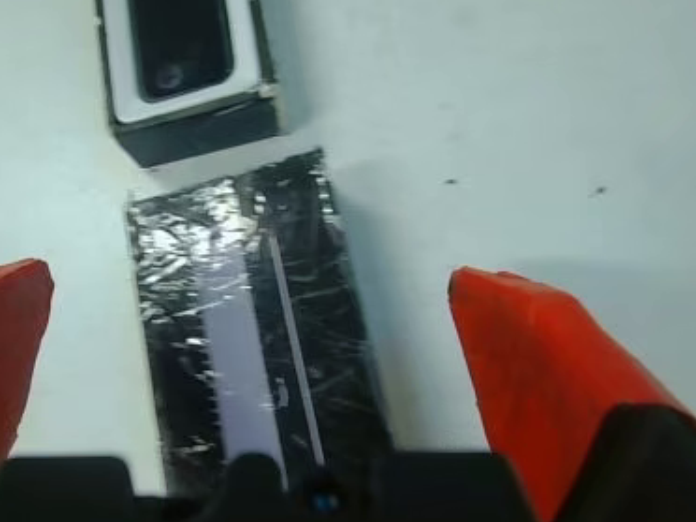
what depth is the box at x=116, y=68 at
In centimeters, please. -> 16 cm
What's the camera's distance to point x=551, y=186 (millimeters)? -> 162 mm
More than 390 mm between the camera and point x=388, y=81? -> no
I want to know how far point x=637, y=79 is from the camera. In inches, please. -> 7 in
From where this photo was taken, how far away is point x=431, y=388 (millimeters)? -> 150 mm
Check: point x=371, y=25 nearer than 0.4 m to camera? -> yes
